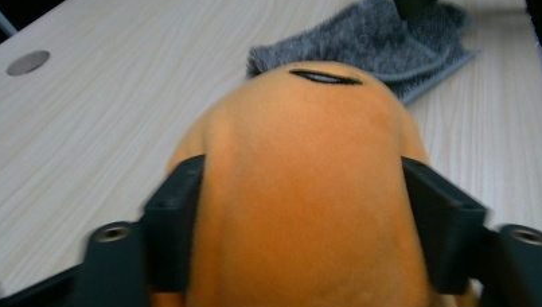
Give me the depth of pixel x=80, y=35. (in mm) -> 371 millimetres from the camera.
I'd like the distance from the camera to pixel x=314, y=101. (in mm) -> 88 millimetres.
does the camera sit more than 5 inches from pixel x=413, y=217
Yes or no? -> no
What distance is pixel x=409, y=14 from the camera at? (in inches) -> Pixel x=409, y=14 sits about 7 inches away.
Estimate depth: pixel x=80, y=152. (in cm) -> About 24 centimetres from the camera.
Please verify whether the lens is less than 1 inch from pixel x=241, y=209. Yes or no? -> no
